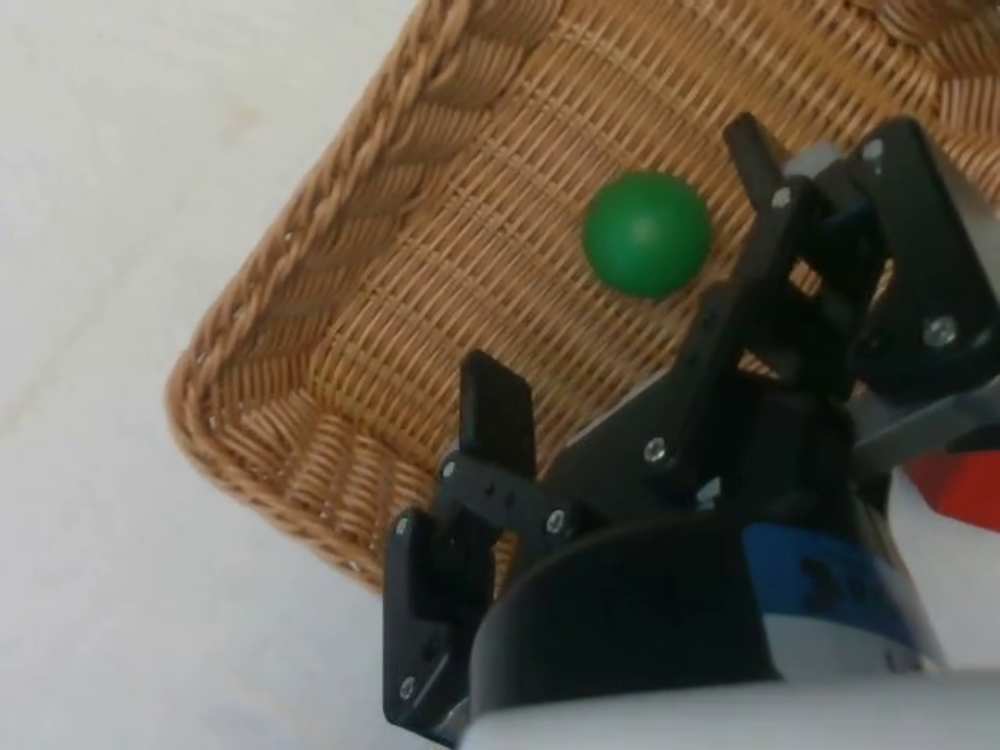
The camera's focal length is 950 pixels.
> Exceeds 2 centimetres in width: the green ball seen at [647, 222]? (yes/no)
Yes.
